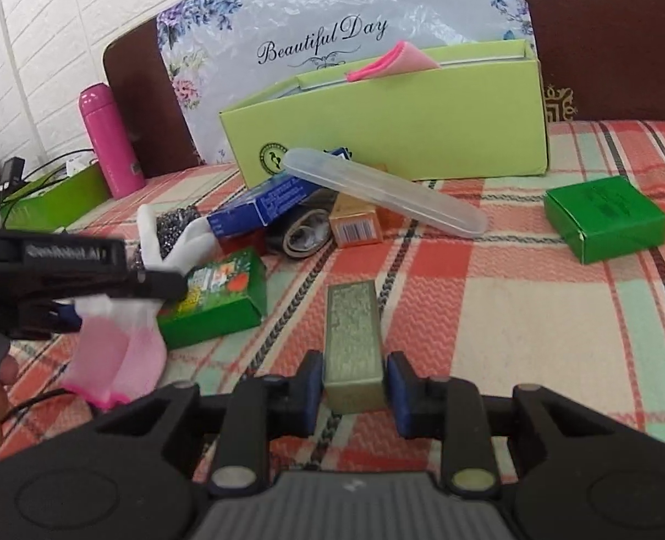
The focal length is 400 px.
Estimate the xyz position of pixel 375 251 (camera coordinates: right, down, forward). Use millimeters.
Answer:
(27, -11, 255)

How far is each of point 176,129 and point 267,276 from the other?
44.2cm

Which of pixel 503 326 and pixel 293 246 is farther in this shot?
pixel 293 246

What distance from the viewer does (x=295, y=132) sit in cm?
33.5

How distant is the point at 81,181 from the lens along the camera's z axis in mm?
583

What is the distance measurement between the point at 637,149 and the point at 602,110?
116 mm

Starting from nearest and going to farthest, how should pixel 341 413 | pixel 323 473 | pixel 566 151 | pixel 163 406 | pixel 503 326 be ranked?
pixel 323 473 < pixel 163 406 < pixel 341 413 < pixel 503 326 < pixel 566 151

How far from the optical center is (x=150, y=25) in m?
0.493

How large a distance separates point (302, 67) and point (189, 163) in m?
0.262

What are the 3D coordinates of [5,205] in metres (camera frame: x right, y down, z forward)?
(-0.666, -0.125, 0.625)

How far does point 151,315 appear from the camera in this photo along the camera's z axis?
0.699 feet

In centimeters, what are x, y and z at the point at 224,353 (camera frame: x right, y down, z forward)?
(-5.8, 4.5, 21.1)

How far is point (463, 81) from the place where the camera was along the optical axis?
255mm

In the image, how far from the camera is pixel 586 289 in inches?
6.95

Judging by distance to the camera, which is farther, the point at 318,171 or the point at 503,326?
the point at 318,171

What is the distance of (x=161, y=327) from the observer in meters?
0.221

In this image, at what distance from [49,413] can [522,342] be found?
0.271 meters

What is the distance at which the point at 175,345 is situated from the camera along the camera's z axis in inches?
8.88

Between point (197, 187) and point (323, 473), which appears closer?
point (323, 473)

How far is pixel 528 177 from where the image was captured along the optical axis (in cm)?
28.1

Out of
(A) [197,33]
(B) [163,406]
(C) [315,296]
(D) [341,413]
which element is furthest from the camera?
(A) [197,33]

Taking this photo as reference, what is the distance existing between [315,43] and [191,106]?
22.0 cm

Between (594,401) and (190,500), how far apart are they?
5.68 inches
